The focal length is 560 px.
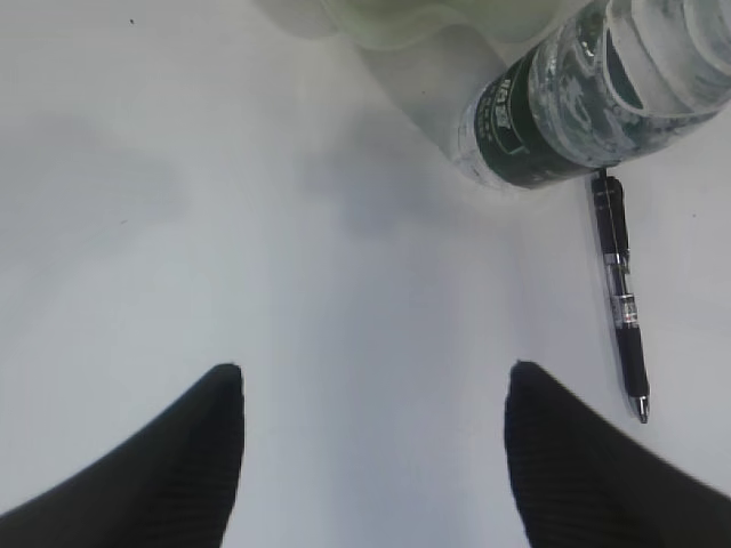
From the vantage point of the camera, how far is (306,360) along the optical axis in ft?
0.918

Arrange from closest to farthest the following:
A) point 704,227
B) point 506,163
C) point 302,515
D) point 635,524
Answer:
1. point 635,524
2. point 506,163
3. point 302,515
4. point 704,227

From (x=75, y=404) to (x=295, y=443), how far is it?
10.2cm

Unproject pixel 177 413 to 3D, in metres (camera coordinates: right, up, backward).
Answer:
(-0.032, -0.027, -0.095)

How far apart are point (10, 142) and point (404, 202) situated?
18.7cm

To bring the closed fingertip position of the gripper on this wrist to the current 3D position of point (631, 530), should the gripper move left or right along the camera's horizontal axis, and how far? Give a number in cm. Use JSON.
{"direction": "right", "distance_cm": 3.0}

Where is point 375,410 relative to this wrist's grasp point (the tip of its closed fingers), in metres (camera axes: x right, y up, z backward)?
(0.003, -0.047, -0.165)

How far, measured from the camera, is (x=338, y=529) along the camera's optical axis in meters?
0.279

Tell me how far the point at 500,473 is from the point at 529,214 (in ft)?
0.458

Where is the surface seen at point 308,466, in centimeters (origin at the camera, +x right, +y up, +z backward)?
(-2.8, -10.4, -27.8)

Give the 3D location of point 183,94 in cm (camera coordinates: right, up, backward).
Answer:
(-8.8, 7.8, -27.3)

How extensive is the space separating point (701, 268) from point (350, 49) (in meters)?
0.237

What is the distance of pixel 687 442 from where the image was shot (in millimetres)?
324

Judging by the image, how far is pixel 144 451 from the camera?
84mm

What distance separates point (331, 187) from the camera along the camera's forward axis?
287 millimetres

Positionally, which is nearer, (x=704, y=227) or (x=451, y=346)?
(x=451, y=346)

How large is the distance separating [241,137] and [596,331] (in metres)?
0.218

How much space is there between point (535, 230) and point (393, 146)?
91 mm

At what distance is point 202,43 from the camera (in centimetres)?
27.7

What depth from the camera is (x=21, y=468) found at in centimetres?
25.1

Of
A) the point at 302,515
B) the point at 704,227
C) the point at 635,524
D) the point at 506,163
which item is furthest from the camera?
the point at 704,227

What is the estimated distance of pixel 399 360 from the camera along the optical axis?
0.290 m

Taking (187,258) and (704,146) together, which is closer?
(187,258)

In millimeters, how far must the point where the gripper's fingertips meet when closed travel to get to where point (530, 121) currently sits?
140

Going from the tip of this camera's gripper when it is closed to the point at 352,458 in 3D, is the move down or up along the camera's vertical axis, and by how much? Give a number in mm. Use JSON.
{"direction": "down", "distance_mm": 70}

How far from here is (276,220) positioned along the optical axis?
0.280 metres

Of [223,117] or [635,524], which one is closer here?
[635,524]
